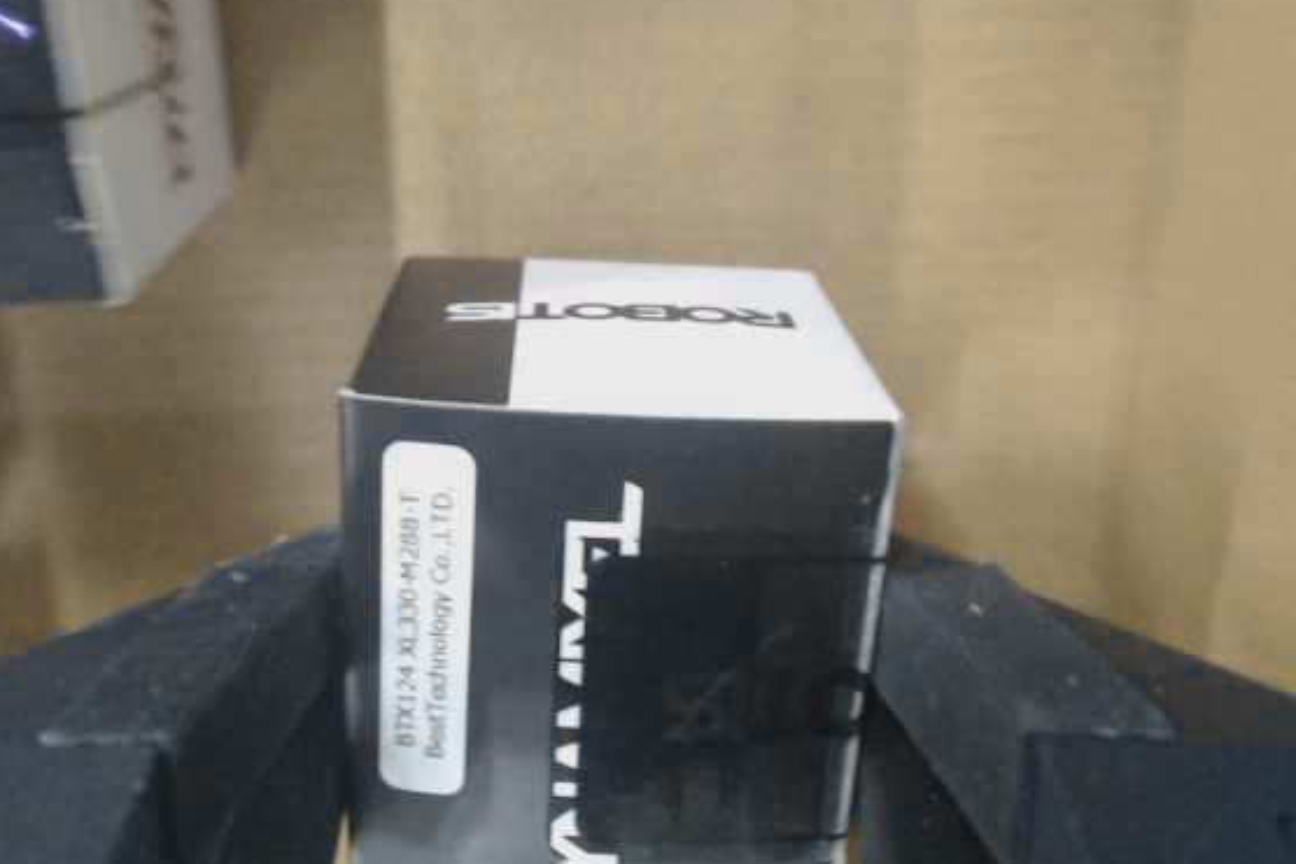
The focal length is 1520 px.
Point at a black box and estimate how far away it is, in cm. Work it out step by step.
Position in the image: (621, 471)
Endpoints: (347, 610), (874, 623)
Size in the image = sqrt((874 - 347)**2 + (623 - 610)**2) = 527 px
Actual size ~ 4.5 cm
Depth = focal length * actual size / size in the image = 1520 * 4.5 / 527 = 13.0 cm
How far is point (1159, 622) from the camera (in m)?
0.184
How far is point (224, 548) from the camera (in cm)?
20.2
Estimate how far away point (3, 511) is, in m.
0.200
